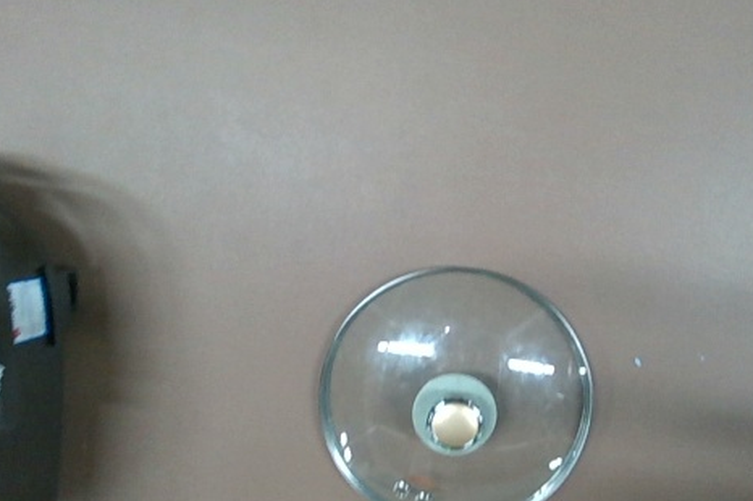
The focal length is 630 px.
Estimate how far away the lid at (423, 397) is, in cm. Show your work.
Real size ≈ 24.1 cm
Opposite edges: (320, 397), (592, 397)
Size in pixels = 592 - 320 = 272 px
Depth = focal length × real size / size in pixels = 630 × 24.1 / 272 = 55.8 cm
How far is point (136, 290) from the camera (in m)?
0.558
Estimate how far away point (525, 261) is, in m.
0.538
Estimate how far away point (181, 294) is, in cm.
55.7
